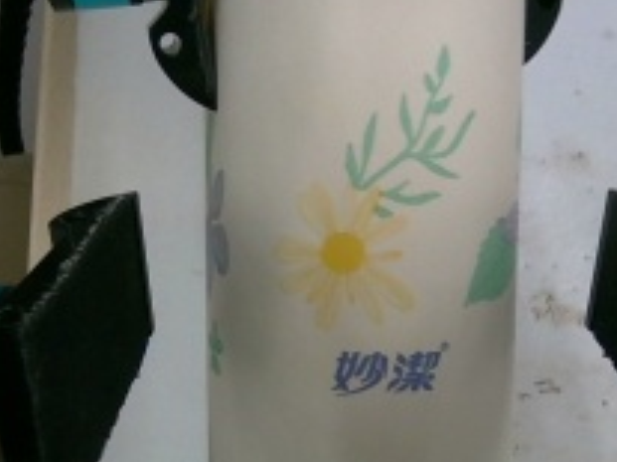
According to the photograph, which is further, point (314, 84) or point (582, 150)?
point (582, 150)

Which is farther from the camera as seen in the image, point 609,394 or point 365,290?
point 609,394

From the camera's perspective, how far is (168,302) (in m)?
0.23

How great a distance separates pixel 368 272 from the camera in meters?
0.08

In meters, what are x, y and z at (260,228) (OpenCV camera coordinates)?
(-0.006, 0.000, 0.087)

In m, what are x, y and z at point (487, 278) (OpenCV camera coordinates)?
(0.024, 0.007, 0.088)

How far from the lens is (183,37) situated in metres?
0.11

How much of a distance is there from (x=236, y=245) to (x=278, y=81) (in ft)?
0.07

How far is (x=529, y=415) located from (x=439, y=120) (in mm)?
167

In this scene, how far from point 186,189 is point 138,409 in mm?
87

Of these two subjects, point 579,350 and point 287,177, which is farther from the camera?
point 579,350

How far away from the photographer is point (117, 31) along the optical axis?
0.963ft

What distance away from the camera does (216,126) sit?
10.5cm

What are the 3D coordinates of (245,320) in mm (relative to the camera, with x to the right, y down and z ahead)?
(-9, 12, 89)

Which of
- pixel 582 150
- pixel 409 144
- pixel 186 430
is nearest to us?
pixel 409 144

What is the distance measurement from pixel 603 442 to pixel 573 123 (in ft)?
0.47

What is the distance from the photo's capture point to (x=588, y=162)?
0.28 m

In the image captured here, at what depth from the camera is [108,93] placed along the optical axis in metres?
0.27

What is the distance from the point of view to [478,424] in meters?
0.09

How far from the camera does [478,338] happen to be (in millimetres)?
87

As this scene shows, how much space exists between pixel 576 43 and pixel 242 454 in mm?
295

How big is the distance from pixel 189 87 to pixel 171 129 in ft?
0.54

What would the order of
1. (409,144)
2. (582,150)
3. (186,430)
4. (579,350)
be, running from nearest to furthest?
(409,144), (186,430), (579,350), (582,150)
